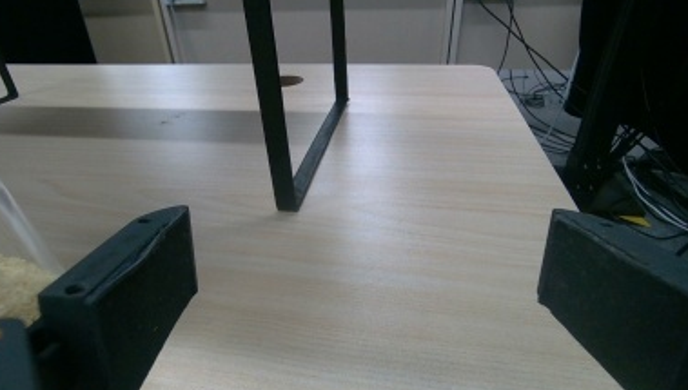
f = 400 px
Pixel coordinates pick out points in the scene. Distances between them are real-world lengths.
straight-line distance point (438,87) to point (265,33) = 394 mm
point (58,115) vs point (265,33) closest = point (265,33)
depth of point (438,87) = 577 mm
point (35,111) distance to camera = 518 mm
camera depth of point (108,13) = 1610 mm
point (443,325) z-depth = 213 mm
